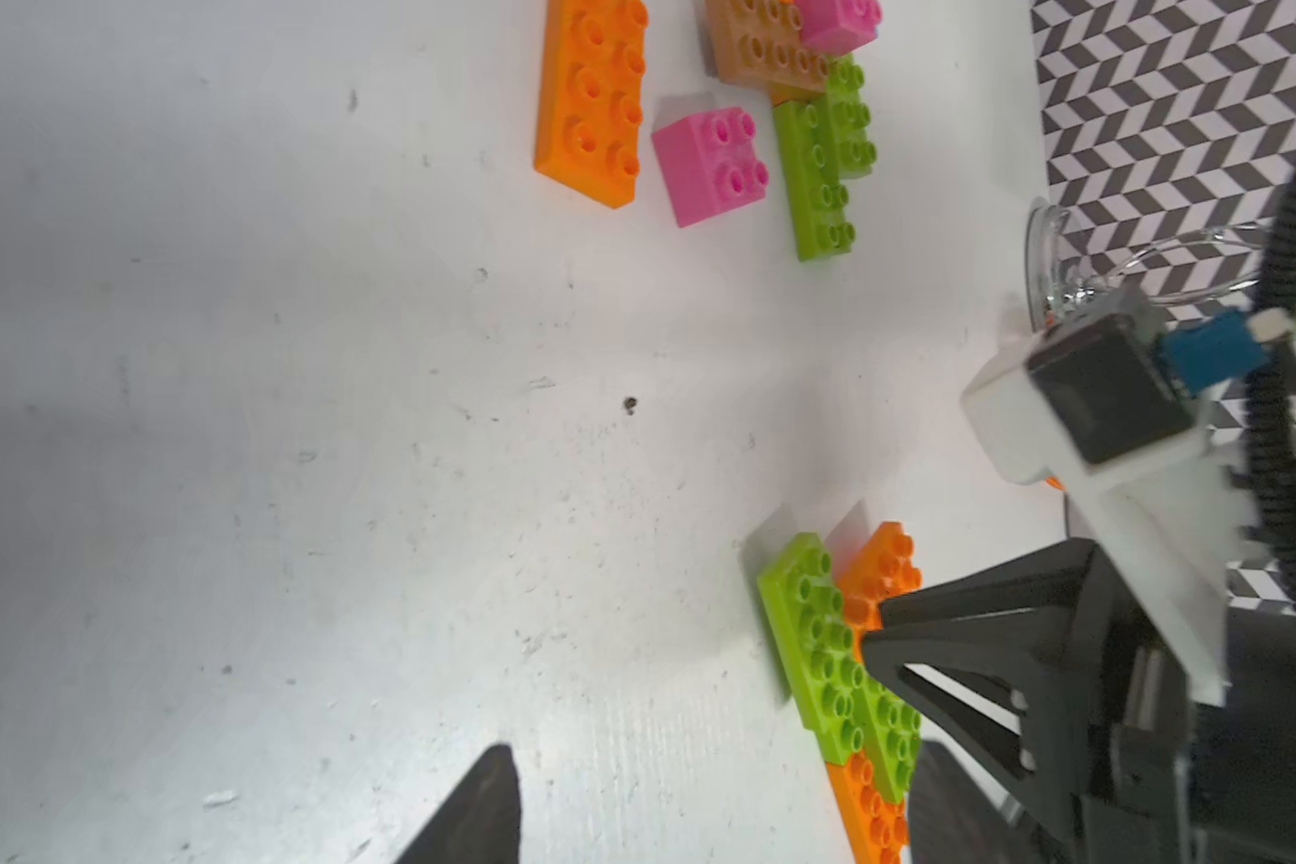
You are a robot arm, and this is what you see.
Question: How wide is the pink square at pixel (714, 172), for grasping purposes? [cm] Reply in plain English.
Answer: roughly 3.5 cm

